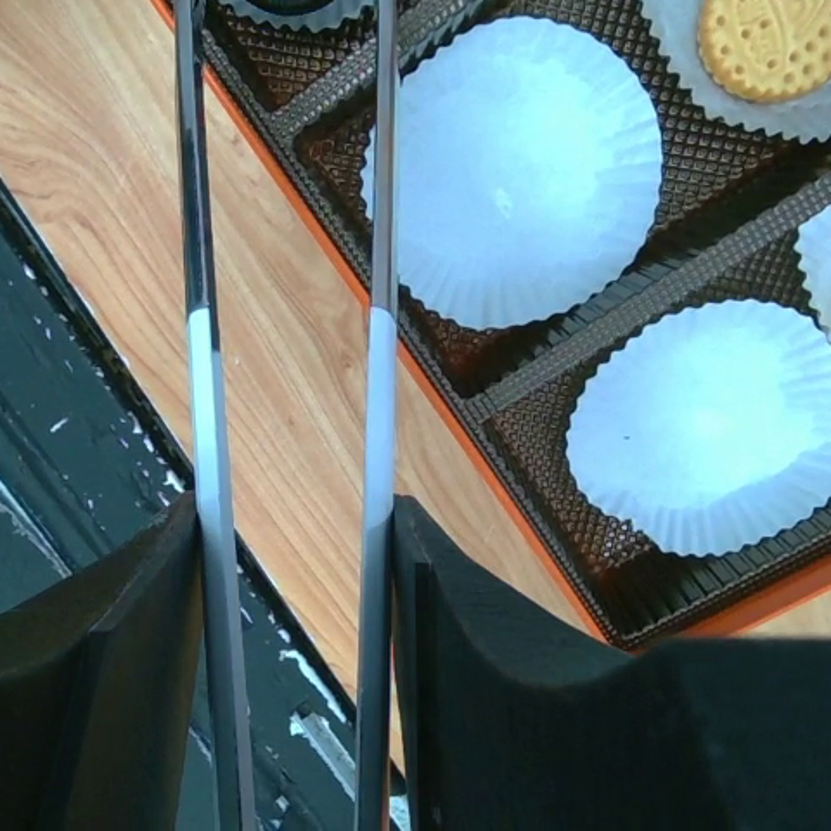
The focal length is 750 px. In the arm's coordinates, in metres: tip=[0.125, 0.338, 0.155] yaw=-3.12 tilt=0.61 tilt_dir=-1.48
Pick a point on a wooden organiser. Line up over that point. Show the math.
Wooden organiser: at (750, 182)
Where the gripper would land: (333, 371)
Error right in the image ~ 0.133 m
Error up in the image ~ 0.067 m
Image right, in the arm's axes = (cos(yaw), sin(yaw)) = (cos(-3.12), sin(-3.12)) = (-1.000, -0.022)
Image up, in the arm's axes = (-sin(yaw), cos(yaw)) = (0.022, -1.000)
Move = error right * image right + error up * image up = 0.133 * (-1.000, -0.022) + 0.067 * (0.022, -1.000) = (-0.132, -0.070) m
Target = tip + move = (0.125, 0.338) + (-0.132, -0.070) = (-0.007, 0.268) m
Length of the move = sqrt((-0.132)**2 + (-0.070)**2) = 0.149 m
Already lined up (within 0.02 m)? 0.149 >= 0.02, so no
